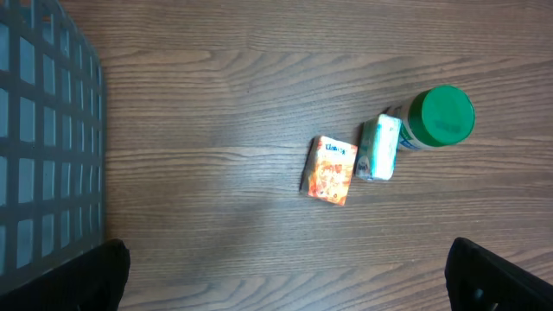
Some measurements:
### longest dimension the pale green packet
Around 7.7 centimeters.

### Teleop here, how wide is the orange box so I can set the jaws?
Around 5.5 centimeters.

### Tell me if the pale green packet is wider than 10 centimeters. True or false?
False.

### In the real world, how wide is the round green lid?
Around 7.1 centimeters.

